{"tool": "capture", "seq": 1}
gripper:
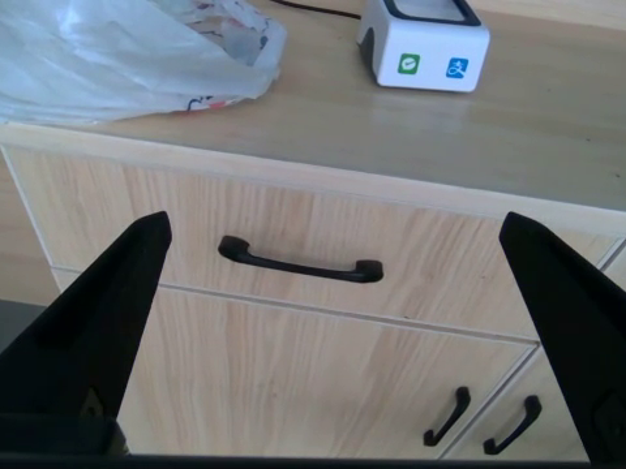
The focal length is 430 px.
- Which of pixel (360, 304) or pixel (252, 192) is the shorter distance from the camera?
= pixel (252, 192)
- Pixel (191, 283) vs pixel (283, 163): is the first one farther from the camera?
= yes
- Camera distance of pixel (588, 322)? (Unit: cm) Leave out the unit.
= 8.9
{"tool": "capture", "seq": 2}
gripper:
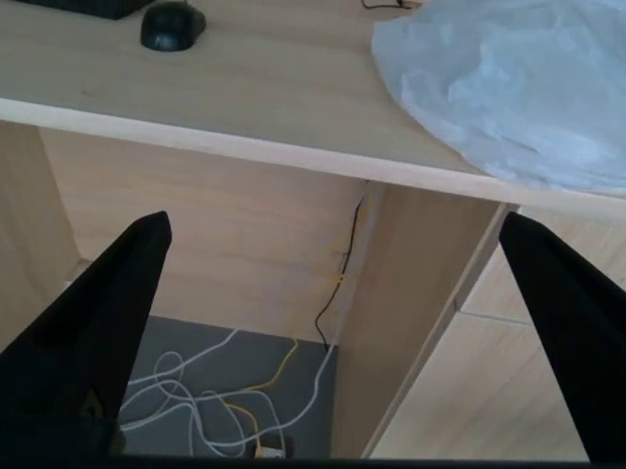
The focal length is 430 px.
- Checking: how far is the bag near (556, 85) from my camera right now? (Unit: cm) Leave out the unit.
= 27.0
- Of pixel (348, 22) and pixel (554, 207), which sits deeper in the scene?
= pixel (348, 22)
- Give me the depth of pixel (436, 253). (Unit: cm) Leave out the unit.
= 47.9
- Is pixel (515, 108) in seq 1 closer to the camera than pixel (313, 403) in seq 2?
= yes
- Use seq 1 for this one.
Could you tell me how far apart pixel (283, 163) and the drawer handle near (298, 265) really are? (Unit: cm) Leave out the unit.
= 7.0
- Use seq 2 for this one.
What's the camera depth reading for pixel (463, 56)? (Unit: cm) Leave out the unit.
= 30.2
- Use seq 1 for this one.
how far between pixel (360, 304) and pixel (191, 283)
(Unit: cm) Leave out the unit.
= 13.4
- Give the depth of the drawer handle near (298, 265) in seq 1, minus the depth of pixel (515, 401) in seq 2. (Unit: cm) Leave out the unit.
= -19.2
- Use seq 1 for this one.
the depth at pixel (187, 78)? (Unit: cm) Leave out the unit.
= 28.6
